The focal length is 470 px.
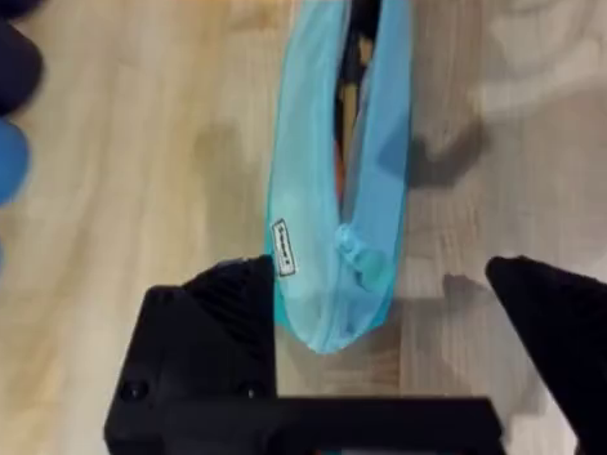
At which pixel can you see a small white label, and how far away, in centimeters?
(284,248), 26.4 centimeters

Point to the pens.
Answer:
[347,106]

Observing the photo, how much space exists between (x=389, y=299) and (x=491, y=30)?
0.658 ft

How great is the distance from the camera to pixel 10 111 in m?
0.36

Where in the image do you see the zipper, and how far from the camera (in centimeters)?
[347,237], 21.3 centimeters

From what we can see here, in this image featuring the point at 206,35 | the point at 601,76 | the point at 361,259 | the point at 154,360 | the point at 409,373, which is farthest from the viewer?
the point at 206,35

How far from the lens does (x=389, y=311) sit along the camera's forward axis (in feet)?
0.99

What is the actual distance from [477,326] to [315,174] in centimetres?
14.8

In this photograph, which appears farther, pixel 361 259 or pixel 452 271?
pixel 452 271

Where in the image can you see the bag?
(338, 190)

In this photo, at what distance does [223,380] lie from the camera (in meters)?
0.12

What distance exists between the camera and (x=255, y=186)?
329 mm

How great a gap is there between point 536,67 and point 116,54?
30.7cm

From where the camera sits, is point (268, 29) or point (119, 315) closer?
point (119, 315)

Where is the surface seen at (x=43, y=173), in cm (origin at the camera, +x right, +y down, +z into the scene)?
(-20.0, -4.2, 35.0)

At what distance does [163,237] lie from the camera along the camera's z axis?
0.33m

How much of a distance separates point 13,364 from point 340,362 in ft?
0.76

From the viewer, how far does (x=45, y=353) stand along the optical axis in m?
0.32

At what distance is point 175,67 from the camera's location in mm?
356

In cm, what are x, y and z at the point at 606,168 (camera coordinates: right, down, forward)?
(18.9, -3.7, 30.5)

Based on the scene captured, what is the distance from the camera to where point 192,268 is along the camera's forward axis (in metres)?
0.32
